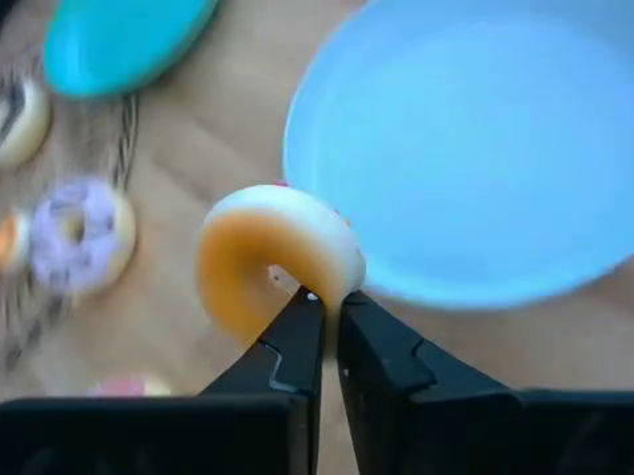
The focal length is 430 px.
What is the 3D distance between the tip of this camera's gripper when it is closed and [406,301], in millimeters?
105

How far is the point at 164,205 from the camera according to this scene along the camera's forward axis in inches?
11.77

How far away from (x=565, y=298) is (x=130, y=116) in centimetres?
32.9

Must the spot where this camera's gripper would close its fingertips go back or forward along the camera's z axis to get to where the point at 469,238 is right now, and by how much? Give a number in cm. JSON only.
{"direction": "forward", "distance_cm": 8.9}

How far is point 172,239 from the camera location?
286 millimetres

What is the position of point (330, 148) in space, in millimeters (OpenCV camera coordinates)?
(7, -50, 242)

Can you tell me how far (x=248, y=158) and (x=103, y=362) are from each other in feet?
0.55

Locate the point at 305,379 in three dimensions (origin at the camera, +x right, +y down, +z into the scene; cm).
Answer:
(-0.2, 2.0, 6.2)

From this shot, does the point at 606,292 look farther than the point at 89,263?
No

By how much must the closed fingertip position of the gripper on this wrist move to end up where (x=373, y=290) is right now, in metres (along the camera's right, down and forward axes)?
(0.022, 0.008, 0.103)

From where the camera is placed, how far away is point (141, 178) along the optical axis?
12.51 inches

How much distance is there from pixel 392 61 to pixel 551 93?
85mm

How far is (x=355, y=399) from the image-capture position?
85 mm

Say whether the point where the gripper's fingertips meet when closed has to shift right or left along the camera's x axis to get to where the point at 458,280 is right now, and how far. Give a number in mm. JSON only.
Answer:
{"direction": "right", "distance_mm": 57}

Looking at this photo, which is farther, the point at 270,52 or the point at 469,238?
the point at 270,52

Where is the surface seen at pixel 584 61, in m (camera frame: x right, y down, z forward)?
(0.120, -0.080, 0.198)

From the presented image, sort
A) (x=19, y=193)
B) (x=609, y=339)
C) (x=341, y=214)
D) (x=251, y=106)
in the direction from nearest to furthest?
(x=609, y=339) < (x=341, y=214) < (x=251, y=106) < (x=19, y=193)

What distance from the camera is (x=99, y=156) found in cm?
34.8

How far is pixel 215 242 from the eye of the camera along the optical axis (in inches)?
4.20

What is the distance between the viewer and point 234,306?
4.43 inches

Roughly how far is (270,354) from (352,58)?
0.735ft

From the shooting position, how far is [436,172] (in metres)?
0.21

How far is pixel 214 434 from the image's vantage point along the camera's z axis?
0.04 metres

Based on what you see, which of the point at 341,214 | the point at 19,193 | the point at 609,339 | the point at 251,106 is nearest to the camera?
the point at 609,339

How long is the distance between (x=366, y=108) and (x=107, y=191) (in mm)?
185

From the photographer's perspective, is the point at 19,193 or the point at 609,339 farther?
the point at 19,193

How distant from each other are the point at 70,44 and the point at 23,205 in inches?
6.25
